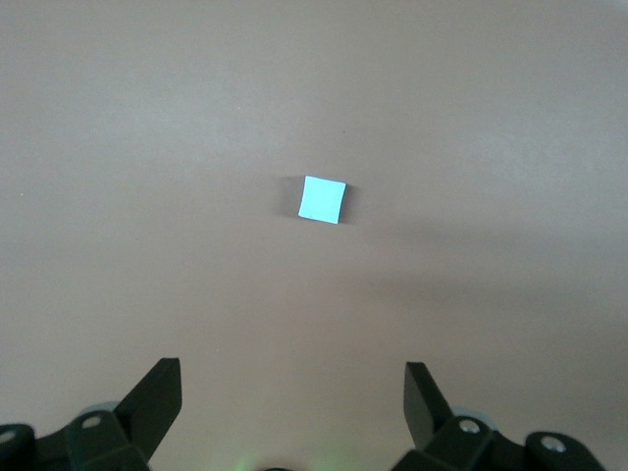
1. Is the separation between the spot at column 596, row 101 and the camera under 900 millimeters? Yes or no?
yes
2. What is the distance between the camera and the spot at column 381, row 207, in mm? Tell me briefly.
Looking through the camera, the spot at column 381, row 207 is about 612 millimeters away.
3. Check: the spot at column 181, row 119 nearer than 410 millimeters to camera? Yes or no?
no
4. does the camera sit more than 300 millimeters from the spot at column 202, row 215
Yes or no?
yes
